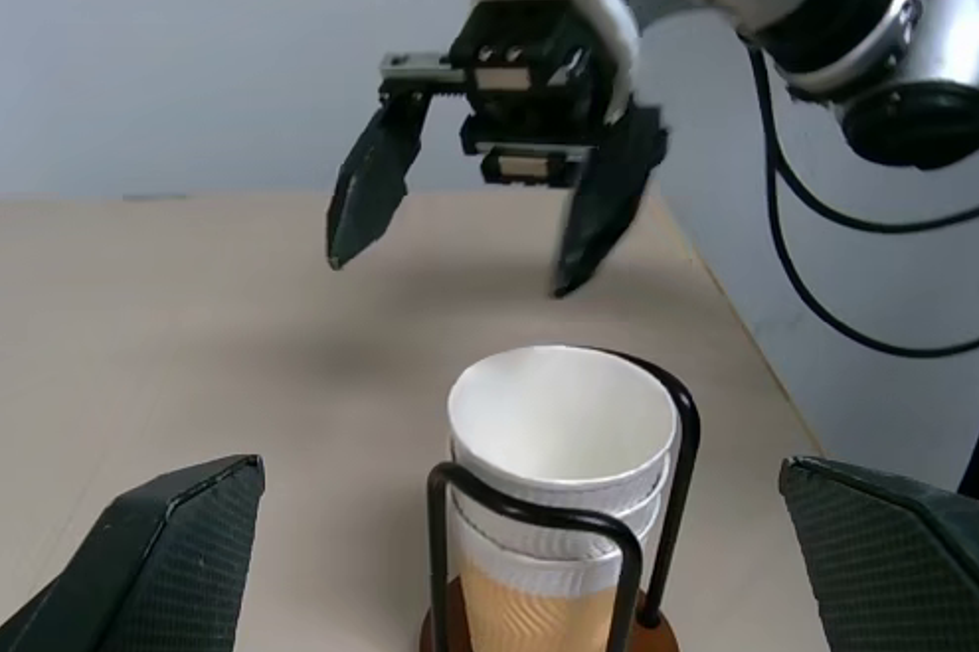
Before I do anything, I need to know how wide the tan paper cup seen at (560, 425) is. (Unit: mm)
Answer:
Roughly 72 millimetres.
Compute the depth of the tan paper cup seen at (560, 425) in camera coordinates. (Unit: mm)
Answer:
Roughly 284 millimetres.
